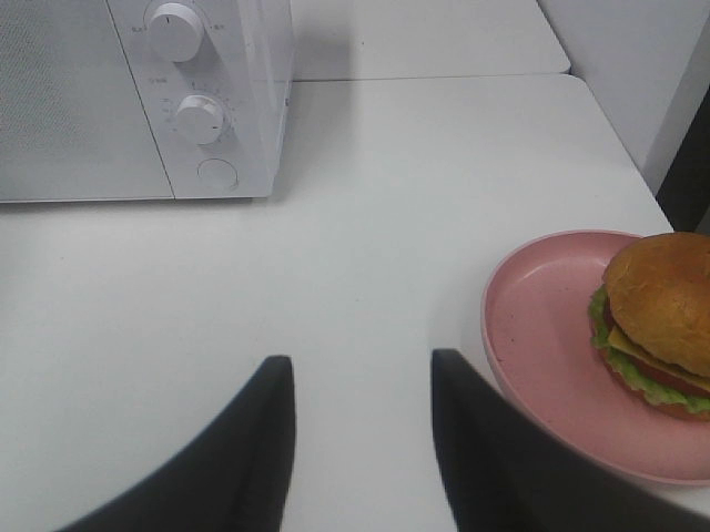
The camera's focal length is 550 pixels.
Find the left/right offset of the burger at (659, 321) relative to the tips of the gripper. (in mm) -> Estimate: 182 mm right.
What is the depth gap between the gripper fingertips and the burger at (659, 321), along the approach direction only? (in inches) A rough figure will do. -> Around 7 in forward.
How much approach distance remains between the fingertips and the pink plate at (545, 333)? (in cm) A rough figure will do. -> 26 cm.
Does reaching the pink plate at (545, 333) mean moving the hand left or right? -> Should be right.
